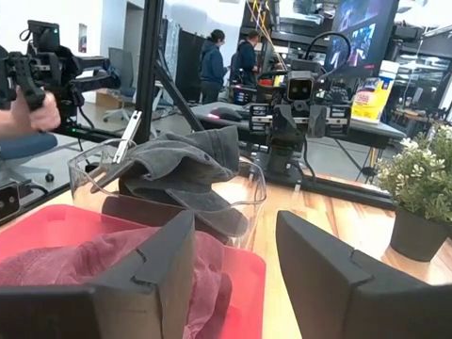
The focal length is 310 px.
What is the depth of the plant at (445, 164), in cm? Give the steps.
Physical size ≈ 14.1 cm
Edge pixels: (445, 126), (445, 222)
Size in the image = 222 − 126 = 96 px
Distance from the camera = focal length × physical size ÷ size in the image = 310 × 14.1 ÷ 96 = 45.5 cm
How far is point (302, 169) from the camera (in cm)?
81.2
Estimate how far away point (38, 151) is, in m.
2.163
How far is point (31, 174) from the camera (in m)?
2.437
